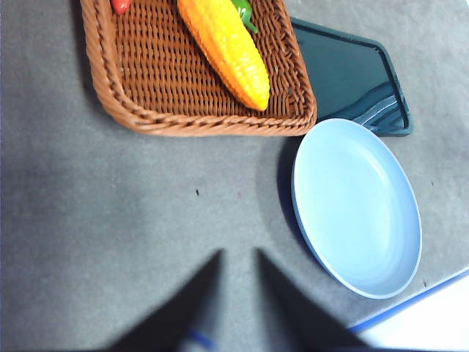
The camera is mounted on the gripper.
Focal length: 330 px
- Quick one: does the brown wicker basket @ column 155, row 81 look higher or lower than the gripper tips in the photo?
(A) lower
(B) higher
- B
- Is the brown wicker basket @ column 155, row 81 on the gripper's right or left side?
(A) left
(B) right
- A
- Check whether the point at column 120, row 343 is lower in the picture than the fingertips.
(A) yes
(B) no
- A
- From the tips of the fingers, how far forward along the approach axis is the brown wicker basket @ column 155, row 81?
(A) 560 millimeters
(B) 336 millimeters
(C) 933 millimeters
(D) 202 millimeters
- D
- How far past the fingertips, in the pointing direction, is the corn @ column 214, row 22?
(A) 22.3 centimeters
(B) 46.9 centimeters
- A
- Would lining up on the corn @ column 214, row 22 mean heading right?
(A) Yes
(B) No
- B
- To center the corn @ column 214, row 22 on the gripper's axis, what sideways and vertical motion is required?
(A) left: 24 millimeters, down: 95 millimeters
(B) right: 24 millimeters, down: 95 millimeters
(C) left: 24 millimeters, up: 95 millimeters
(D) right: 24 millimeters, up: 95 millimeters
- C
